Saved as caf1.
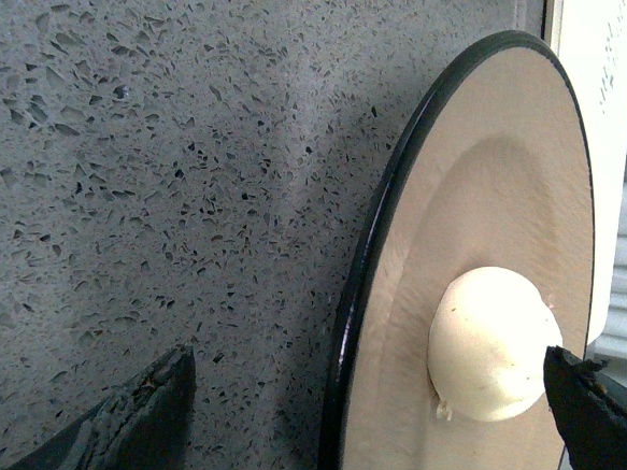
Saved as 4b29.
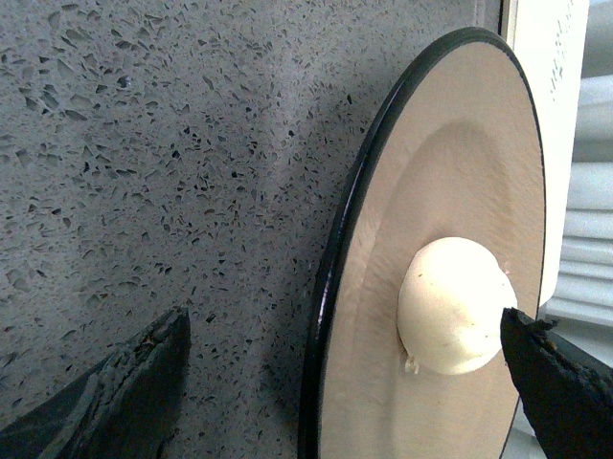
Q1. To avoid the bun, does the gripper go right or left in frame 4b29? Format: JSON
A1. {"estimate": "left"}

